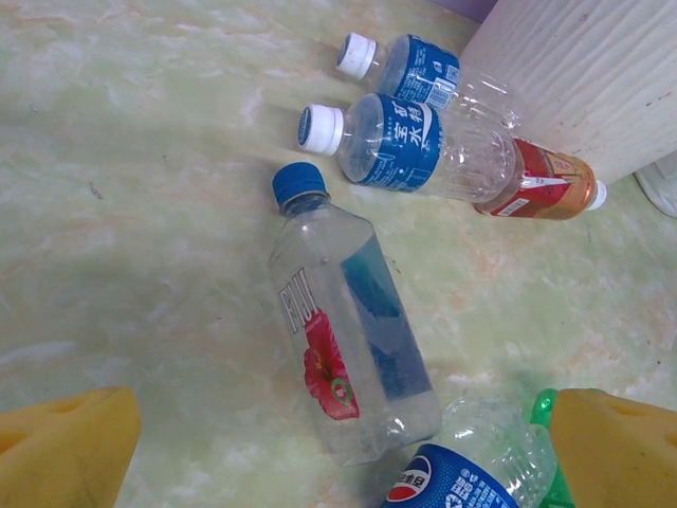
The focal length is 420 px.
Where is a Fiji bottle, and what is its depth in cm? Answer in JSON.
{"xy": [349, 339], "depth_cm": 18.9}
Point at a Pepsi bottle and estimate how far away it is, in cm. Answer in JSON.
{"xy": [465, 472], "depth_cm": 18.7}
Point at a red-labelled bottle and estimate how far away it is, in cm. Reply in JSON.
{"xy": [535, 185], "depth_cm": 31.8}
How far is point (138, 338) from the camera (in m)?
0.202
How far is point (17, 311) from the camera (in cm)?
18.6
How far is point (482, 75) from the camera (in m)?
0.338
